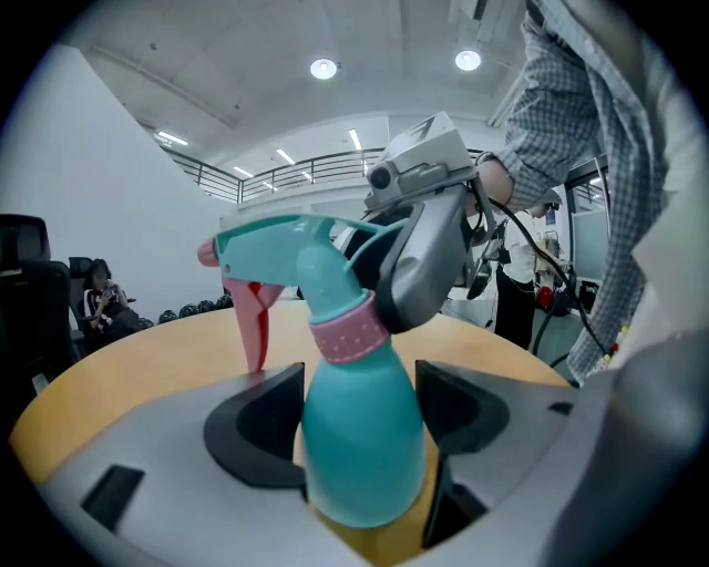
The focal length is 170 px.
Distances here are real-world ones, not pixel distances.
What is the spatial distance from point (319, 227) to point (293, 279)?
27mm

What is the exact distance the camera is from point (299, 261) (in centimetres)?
7.1

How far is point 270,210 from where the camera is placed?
3696 millimetres

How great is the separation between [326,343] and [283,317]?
20.03 inches

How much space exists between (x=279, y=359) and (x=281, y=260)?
25.3cm

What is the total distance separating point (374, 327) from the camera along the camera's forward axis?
0.06 meters

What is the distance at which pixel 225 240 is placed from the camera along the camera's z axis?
0.284ft

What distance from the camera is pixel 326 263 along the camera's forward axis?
6.7 centimetres

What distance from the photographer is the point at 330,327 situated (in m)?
0.06

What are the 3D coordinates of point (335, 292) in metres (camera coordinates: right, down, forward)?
(-0.009, 0.004, 0.065)

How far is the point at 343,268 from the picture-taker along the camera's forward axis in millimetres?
68

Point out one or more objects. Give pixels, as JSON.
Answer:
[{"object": "teal spray bottle", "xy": [363, 454]}]

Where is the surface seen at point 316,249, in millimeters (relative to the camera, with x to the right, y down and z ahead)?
(-17, -14, 69)

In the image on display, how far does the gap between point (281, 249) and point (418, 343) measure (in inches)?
12.21

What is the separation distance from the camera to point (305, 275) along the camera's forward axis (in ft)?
0.22
